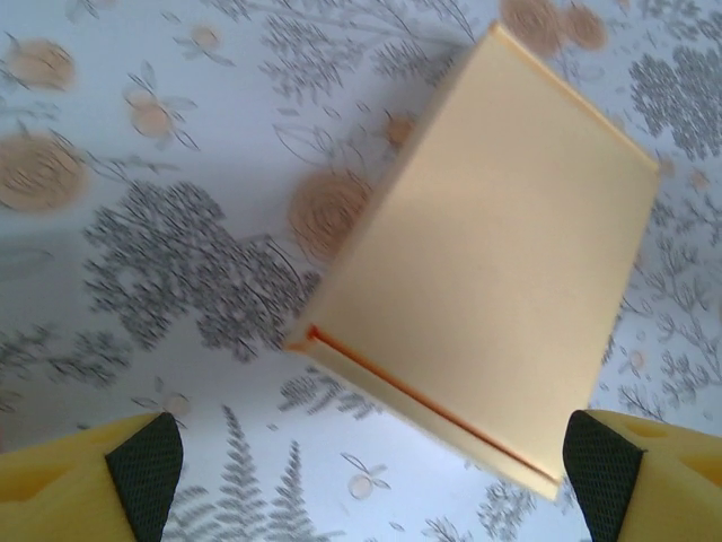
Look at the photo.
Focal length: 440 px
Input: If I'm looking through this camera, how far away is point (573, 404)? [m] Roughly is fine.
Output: Close to 0.15 meters.
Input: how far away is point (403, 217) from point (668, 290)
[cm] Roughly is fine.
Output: Around 19 centimeters, point to point.
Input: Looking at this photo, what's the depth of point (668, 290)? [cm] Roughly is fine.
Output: 25 centimeters, roughly.
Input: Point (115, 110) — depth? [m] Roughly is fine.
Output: Maybe 0.16 meters.
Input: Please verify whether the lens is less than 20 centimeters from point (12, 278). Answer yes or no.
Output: yes
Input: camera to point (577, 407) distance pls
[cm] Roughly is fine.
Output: 15 centimeters from the camera.
